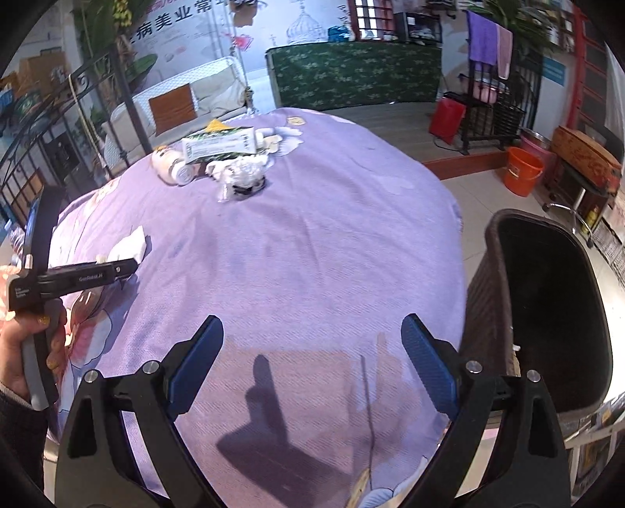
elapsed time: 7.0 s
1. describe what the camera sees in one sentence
A gripper's two dark jaws with blue pads reach over a table with a purple floral cloth, with a few items piled at the far end, a hand holding a black device on the left, and a large dark bin on the right.
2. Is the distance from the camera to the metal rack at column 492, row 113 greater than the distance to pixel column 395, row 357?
Yes.
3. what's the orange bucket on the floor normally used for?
Holding or carrying water
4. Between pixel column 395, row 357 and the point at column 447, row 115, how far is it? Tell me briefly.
approx 178.8 cm
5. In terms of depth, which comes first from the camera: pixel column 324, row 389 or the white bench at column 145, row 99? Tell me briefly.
Closer: pixel column 324, row 389
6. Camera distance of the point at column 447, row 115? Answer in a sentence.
Its depth is about 129.4 cm.
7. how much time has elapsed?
7.0 s have elapsed.
